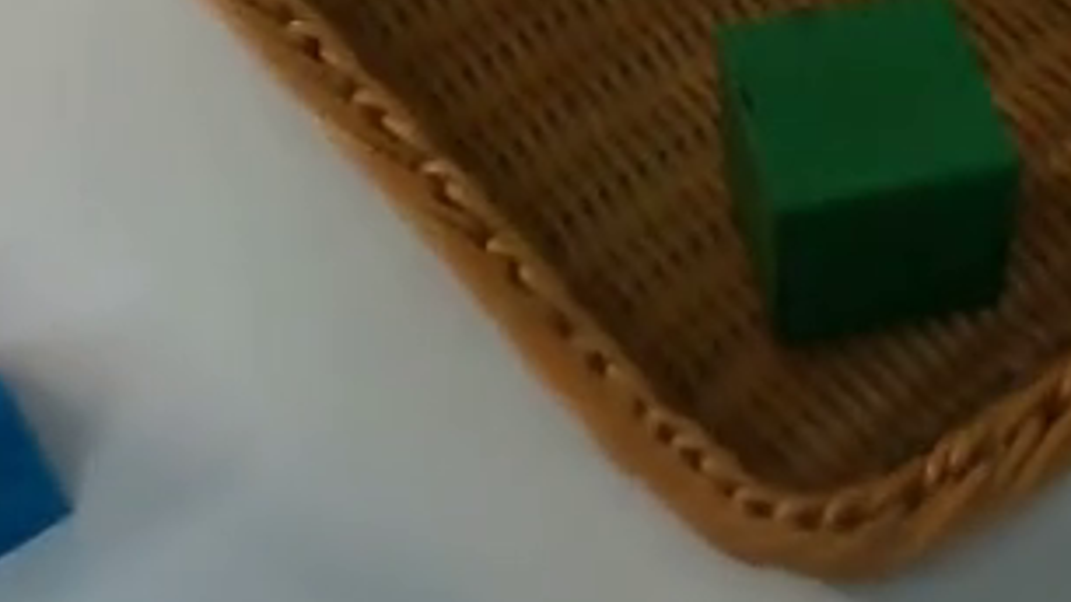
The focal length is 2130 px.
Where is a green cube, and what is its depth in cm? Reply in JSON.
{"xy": [869, 138], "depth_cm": 41.3}
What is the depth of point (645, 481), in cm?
37.9
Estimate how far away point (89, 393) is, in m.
0.459
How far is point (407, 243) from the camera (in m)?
0.479
